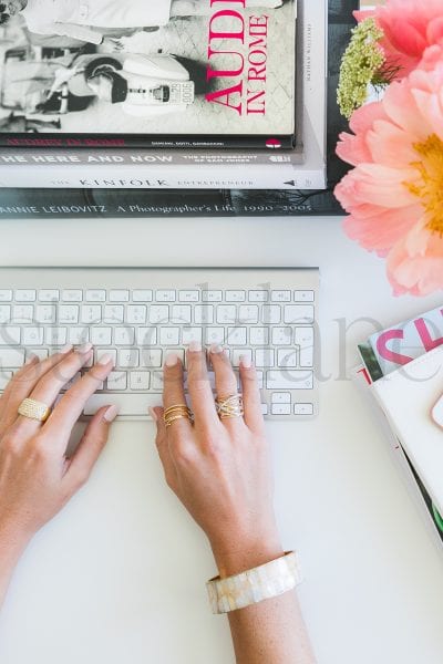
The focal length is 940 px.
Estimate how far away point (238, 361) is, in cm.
81.0
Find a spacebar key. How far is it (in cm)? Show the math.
Position in the image: (123, 403)
Endpoints: (85, 405), (161, 402)
Span in the image = sqrt((161 - 85)**2 + (405 - 402)**2) = 76 px
True span ~ 6.5 cm
Depth = focal length * true span / span in the image = 940 * 6.5 / 76 = 80.4 cm
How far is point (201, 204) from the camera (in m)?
0.822
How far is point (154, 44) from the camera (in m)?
0.728
